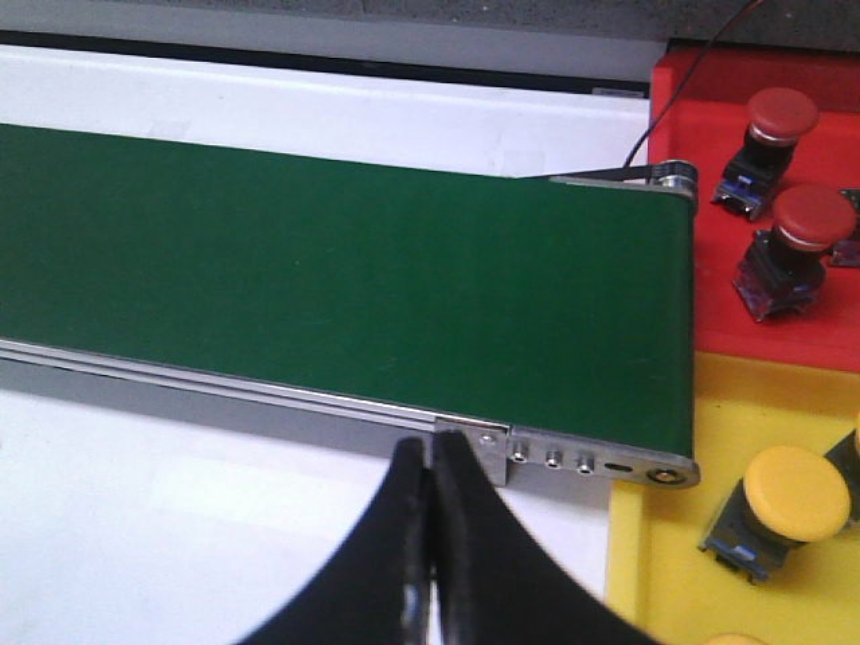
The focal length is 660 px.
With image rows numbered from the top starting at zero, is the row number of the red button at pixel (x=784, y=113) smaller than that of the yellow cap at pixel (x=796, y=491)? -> Yes
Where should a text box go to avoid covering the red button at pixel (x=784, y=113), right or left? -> Left
